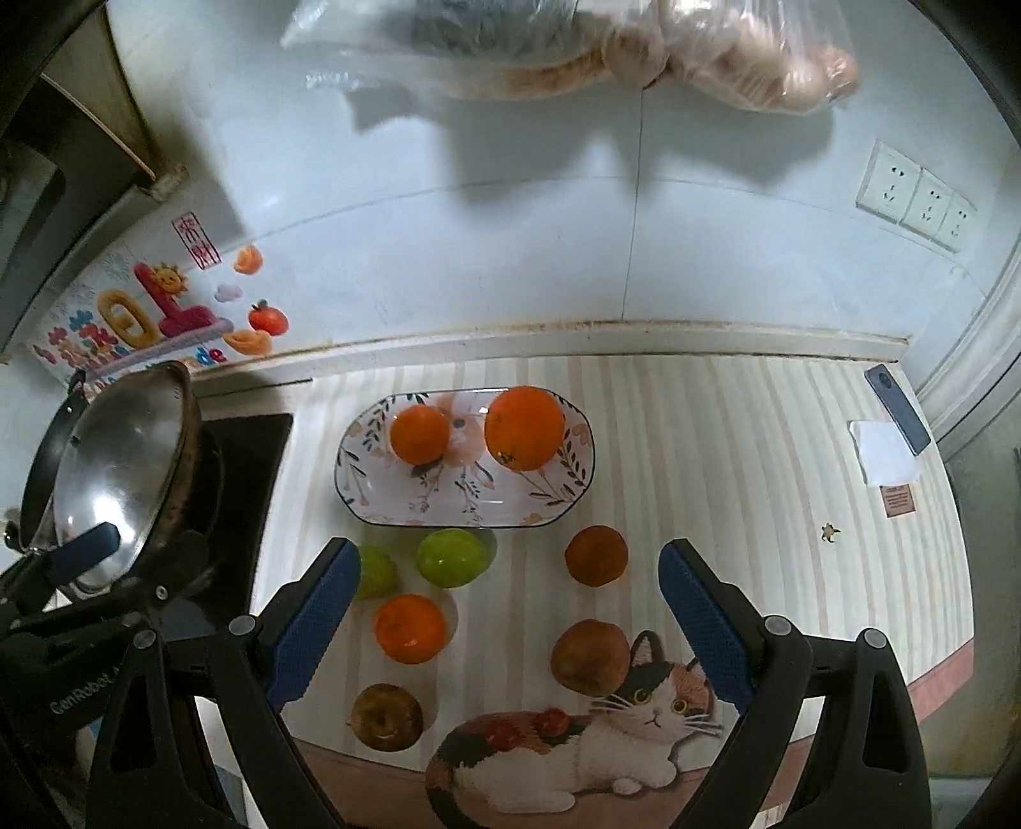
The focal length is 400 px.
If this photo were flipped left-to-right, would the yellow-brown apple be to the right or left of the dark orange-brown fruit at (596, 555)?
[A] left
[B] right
[B] right
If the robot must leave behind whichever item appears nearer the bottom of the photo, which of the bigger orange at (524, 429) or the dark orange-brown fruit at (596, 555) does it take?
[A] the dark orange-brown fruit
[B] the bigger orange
[B] the bigger orange
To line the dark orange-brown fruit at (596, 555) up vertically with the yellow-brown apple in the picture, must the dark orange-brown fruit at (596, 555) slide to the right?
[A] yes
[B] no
[B] no
